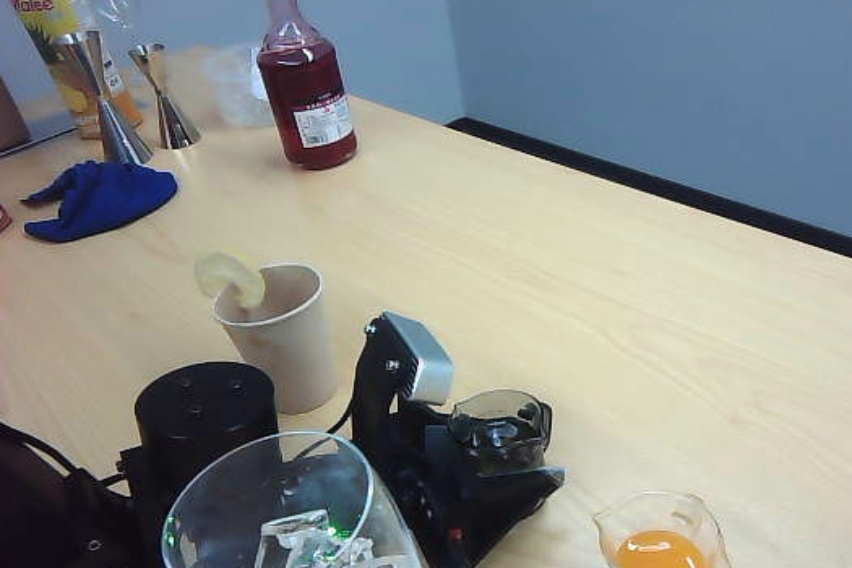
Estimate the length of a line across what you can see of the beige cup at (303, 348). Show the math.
Physical span ≈ 8.8 cm
Edges: (266, 294), (333, 392)
Apparent span = √((333 − 266)² + (392 − 294)²) = 119 px
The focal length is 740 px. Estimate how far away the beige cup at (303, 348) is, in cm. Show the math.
Depth = focal length × physical span / apparent span = 740 × 8.8 / 119 = 54.7 cm
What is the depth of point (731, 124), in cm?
200.7
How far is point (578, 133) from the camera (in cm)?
246.9
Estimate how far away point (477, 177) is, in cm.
83.9
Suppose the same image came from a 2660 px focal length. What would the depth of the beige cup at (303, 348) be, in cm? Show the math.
Depth = focal length × physical span / apparent span = 2660 × 8.8 / 119 = 196.7 cm
